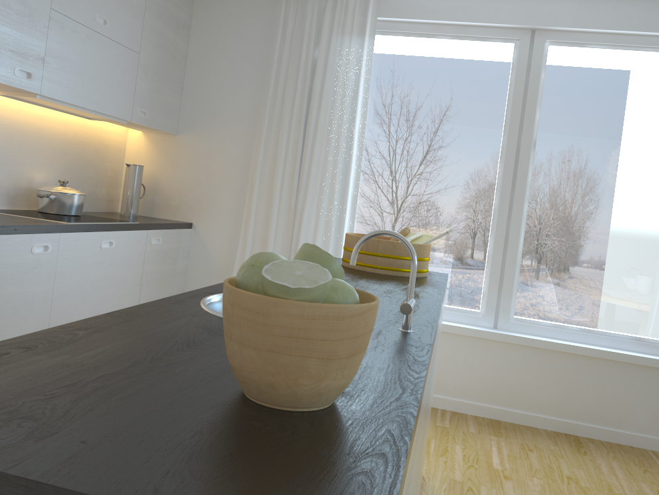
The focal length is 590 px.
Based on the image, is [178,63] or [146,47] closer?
[146,47]

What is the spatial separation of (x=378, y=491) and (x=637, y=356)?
3481 mm

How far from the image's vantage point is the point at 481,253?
3833 mm

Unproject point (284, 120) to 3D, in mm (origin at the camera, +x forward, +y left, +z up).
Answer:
(3902, 301, 845)

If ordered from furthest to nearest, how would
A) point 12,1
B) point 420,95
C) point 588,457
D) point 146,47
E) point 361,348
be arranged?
point 420,95 > point 146,47 > point 588,457 > point 12,1 > point 361,348

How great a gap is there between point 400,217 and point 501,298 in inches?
32.5

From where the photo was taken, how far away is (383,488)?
568mm

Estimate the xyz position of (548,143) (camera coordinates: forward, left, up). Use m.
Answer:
(3.71, -1.39, 0.66)

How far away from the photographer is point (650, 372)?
11.7 ft

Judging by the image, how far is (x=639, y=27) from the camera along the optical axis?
3.48 metres

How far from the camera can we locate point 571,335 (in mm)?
3706

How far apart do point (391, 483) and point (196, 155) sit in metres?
3.79

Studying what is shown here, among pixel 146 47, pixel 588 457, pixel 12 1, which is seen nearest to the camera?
pixel 12 1

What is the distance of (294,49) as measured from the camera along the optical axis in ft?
12.7

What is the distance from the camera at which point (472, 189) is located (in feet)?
12.6

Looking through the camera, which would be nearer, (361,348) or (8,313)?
(361,348)

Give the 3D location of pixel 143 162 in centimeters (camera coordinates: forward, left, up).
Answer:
(422, 134, 61)

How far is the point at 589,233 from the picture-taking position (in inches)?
145

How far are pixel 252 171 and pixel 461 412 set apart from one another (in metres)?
2.07

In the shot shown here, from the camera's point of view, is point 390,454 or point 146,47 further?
point 146,47

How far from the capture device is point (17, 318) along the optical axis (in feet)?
8.57

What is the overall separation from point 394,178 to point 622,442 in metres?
2.11

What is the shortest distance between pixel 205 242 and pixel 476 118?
2.02 m
